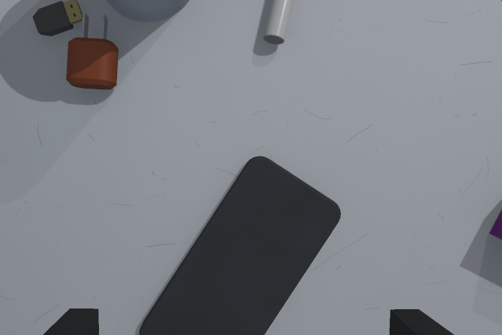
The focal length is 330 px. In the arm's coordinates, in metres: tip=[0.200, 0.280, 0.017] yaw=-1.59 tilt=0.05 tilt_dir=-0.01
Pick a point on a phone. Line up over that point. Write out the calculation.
Phone: at (246, 256)
Where the gripper would land: (229, 248)
Gap right in the picture ≈ 0.011 m
Gap up in the picture ≈ -0.006 m
Picture right, in the arm's axes = (cos(yaw), sin(yaw)) = (cos(-1.59), sin(-1.59)) = (-0.019, -1.000)
Picture up, in the arm's axes = (-sin(yaw), cos(yaw)) = (1.000, -0.019)
Move = gap right × picture right + gap up × picture up = 0.011 × (-0.019, -1.000) + (-0.006) × (1.000, -0.019) = (-0.006, -0.011) m
New position = tip + move = (0.200, 0.280) + (-0.006, -0.011) = (0.194, 0.269) m
Length of the move = √((-0.006)² + (-0.011)²) = 0.013 m
Lined up already (within 0.02 m)? 0.013 < 0.02, so yes
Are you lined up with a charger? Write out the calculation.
Charger: at (92, 59)
Where the gripper would land: (229, 248)
Gap right in the picture ≈ -0.087 m
Gap up in the picture ≈ 0.120 m
Picture right, in the arm's axes = (cos(yaw), sin(yaw)) = (cos(-1.59), sin(-1.59)) = (-0.019, -1.000)
Picture up, in the arm's axes = (-sin(yaw), cos(yaw)) = (1.000, -0.019)
Move = gap right × picture right + gap up × picture up = -0.087 × (-0.019, -1.000) + 0.120 × (1.000, -0.019) = (0.122, 0.085) m
New position = tip + move = (0.200, 0.280) + (0.122, 0.085) = (0.322, 0.365) m
Length of the move = √(0.122² + 0.085²) = 0.149 m
Lined up (within 0.02 m)? 0.149 ≥ 0.02, so no
